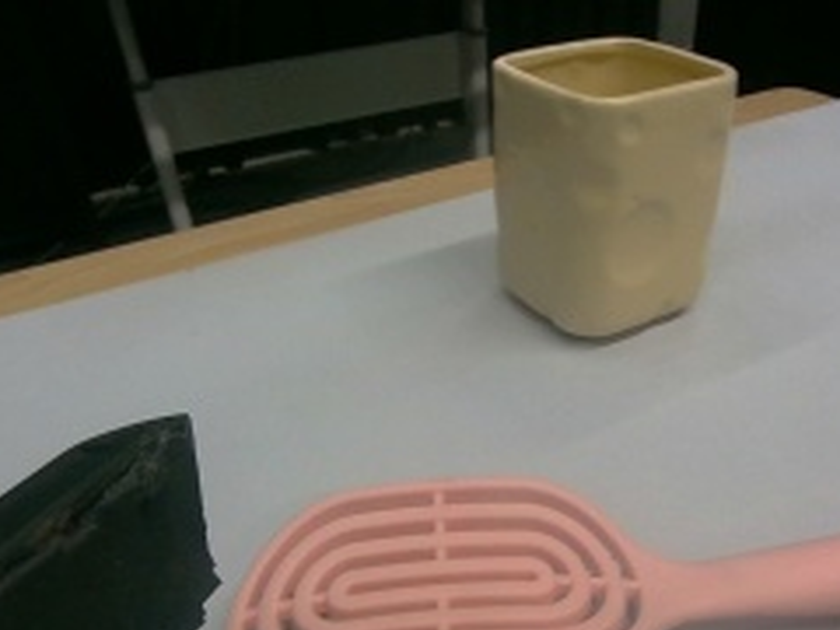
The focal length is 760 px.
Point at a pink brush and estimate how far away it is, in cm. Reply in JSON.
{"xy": [449, 600], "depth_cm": 20.1}
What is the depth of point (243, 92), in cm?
158.6
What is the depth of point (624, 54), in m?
0.351
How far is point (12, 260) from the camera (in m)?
1.671
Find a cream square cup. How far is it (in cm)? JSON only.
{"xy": [614, 106], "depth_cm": 28.0}
